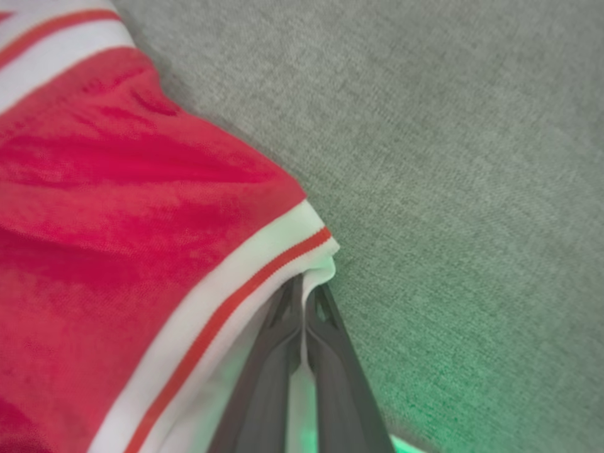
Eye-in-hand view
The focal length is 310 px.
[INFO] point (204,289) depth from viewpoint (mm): 85
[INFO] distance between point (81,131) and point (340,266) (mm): 83
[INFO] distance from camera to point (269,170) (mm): 87
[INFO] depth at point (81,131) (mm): 83
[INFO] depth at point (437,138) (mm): 98
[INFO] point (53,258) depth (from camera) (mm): 82
